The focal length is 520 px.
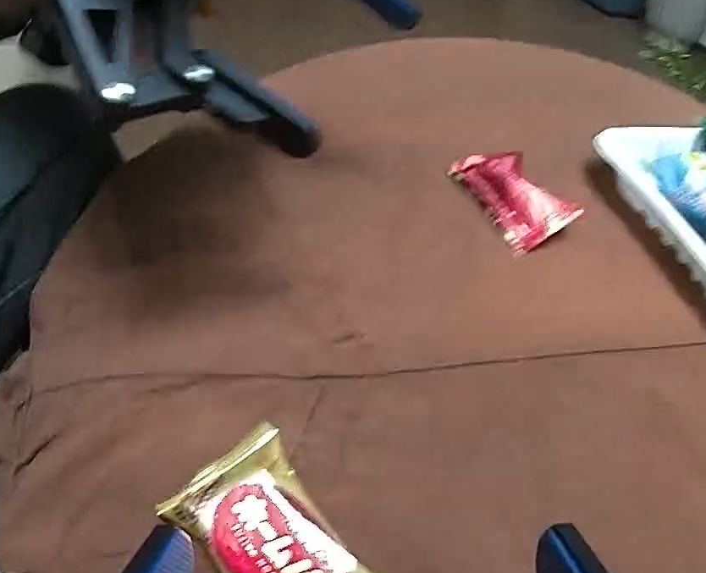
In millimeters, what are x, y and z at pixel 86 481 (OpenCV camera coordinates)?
(-102, 69, 167)

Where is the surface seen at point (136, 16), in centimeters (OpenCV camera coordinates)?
(-6.3, -8.4, 13.2)

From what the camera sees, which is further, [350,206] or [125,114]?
[350,206]

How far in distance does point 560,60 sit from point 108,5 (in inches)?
17.49

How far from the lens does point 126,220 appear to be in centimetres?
25.8

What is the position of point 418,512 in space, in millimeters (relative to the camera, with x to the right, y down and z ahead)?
(24, 80, 172)

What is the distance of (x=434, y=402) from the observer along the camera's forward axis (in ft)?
0.667

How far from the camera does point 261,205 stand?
0.273m

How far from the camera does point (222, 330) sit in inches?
8.66

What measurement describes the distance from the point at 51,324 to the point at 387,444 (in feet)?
0.520

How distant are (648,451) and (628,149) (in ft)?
0.677

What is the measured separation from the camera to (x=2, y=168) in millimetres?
243

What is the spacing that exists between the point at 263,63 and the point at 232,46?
0.711 ft

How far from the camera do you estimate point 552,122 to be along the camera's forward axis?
1.179 feet

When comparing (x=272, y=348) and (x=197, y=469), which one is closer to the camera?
(x=197, y=469)

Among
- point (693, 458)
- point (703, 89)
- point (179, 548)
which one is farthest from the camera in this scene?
point (703, 89)

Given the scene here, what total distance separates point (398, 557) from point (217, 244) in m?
0.169

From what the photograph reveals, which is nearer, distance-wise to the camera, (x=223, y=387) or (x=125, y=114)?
(x=125, y=114)

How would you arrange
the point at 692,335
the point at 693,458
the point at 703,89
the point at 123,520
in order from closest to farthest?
the point at 123,520 → the point at 693,458 → the point at 692,335 → the point at 703,89

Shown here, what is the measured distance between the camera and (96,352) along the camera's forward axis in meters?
0.203

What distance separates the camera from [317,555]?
0.464 feet

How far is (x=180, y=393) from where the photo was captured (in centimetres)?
19.8

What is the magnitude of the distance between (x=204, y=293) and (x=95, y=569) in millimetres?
129
